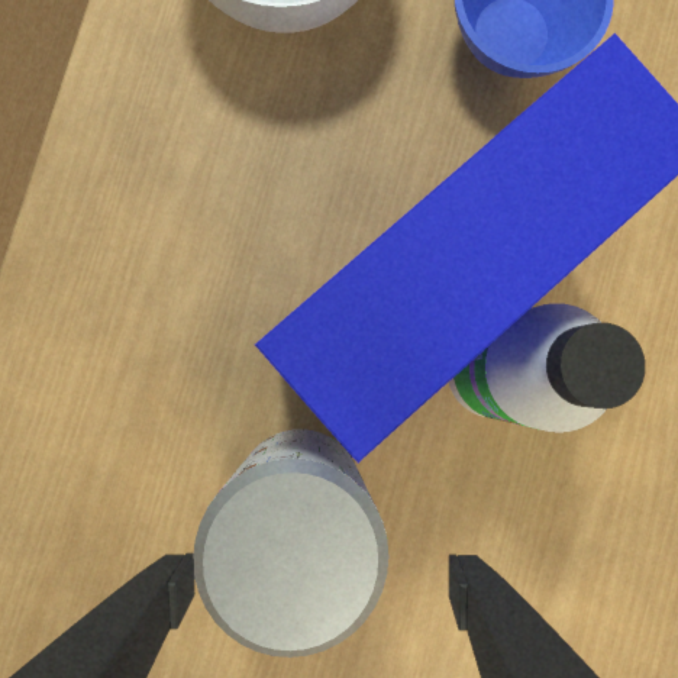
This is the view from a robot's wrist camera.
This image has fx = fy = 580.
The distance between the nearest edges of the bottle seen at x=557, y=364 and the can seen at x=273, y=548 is 6.6 centimeters.
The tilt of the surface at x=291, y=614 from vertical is 90 degrees.
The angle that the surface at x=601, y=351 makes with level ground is 0 degrees.
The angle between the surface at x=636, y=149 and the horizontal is 0 degrees.
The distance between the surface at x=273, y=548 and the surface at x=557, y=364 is 11.6 centimeters.
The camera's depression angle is 85 degrees.
